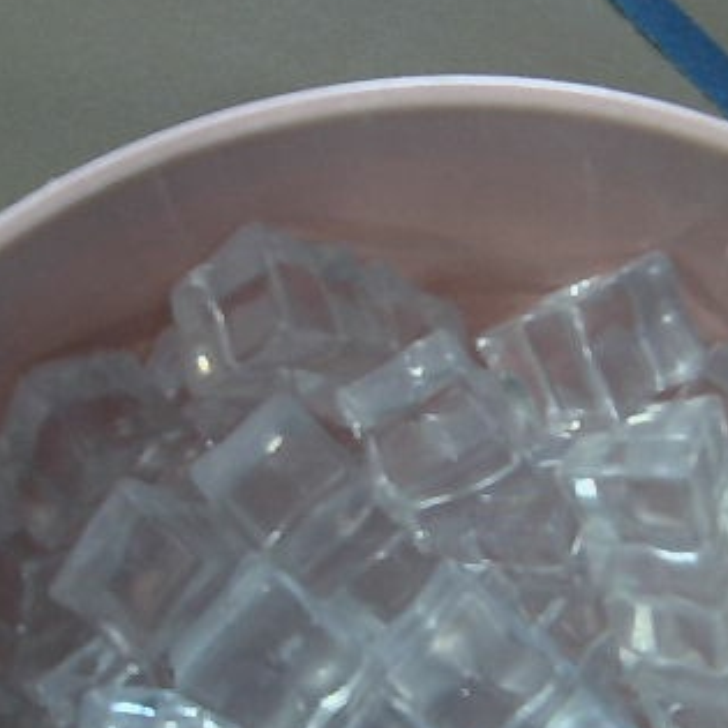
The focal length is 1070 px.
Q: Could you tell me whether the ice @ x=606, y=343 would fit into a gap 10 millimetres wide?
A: no
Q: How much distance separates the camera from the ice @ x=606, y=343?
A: about 162 millimetres
